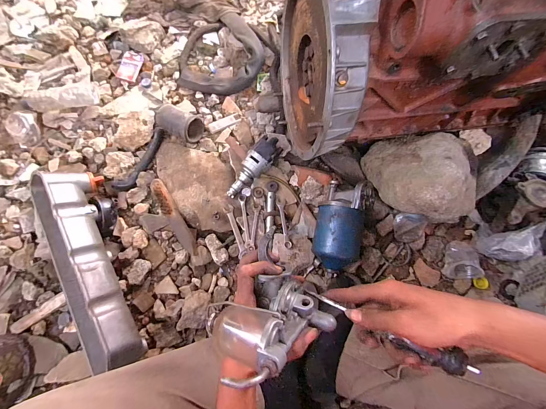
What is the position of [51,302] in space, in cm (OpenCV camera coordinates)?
(-53.0, 23.4, 61.4)

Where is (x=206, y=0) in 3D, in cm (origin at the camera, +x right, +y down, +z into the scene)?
(-22.0, -67.4, 84.8)

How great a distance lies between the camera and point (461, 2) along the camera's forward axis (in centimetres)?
31.4

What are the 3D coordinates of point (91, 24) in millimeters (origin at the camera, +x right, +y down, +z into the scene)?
(-622, -617, 879)

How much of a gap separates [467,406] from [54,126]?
1.119 meters

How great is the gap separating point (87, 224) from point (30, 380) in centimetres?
35.3

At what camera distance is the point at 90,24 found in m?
0.879

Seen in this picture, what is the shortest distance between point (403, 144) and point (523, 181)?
0.313 meters

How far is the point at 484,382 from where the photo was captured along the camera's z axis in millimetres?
339

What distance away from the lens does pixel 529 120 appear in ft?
1.948

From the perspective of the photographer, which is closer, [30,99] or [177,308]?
[177,308]

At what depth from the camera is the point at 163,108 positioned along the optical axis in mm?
721

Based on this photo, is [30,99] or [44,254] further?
[30,99]

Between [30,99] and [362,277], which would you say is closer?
[362,277]

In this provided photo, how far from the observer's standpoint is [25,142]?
0.738 m

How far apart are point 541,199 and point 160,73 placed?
1.089m

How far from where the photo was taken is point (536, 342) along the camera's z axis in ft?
0.786

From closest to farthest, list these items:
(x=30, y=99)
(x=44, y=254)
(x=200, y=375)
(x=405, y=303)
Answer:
(x=405, y=303) < (x=200, y=375) < (x=44, y=254) < (x=30, y=99)

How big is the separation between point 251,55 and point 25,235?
2.649ft

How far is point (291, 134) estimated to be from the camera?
2.220ft

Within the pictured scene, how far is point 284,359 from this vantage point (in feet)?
0.757

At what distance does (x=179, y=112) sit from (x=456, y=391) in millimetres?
810

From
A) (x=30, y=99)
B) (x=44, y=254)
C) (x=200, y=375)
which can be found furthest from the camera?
(x=30, y=99)
